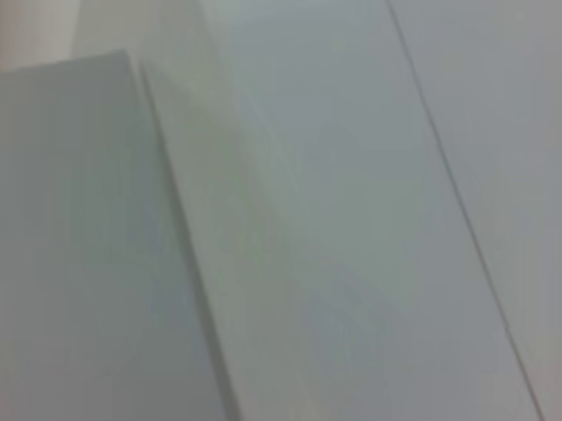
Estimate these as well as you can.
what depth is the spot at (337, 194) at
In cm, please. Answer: 85.1cm.
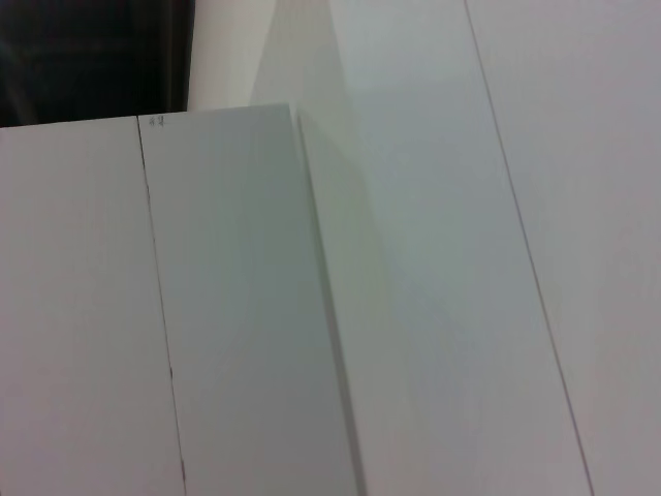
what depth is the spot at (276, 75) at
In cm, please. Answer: 151.3cm.
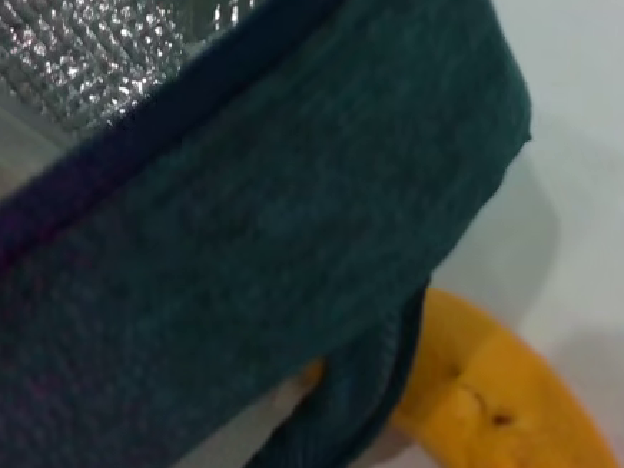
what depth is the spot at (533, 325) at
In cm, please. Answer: 23.2cm.
